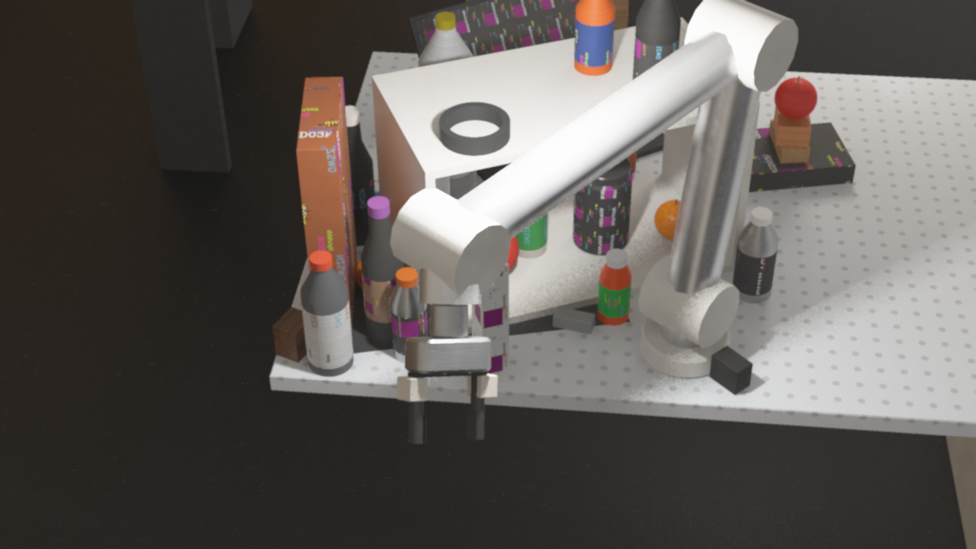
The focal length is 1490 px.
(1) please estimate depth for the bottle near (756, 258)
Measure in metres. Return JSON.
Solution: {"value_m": 2.16}
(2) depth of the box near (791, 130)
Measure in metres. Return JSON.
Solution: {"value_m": 2.41}
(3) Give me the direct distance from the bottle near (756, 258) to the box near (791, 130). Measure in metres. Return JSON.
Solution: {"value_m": 0.34}
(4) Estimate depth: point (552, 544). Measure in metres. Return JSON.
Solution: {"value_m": 2.89}
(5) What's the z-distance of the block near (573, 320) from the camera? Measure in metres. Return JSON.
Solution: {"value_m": 2.16}
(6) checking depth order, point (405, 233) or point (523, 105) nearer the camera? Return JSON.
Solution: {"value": "point (405, 233)"}
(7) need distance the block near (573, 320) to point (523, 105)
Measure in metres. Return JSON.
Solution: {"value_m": 0.32}
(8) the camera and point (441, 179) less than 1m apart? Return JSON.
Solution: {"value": false}
